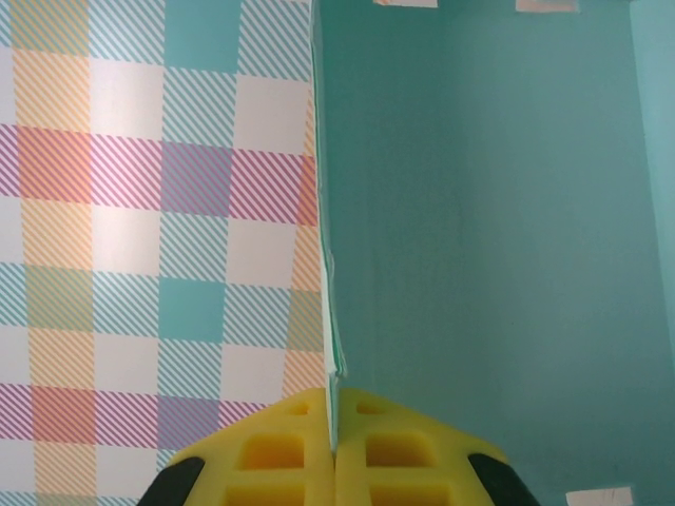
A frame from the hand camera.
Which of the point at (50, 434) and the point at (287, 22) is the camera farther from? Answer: point at (50, 434)
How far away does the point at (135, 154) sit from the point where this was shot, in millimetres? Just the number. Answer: 516
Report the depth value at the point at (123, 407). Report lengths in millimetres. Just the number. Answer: 590
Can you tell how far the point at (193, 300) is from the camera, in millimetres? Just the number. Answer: 559
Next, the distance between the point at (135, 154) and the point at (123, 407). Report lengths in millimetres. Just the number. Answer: 357
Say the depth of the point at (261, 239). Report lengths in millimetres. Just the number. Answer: 543
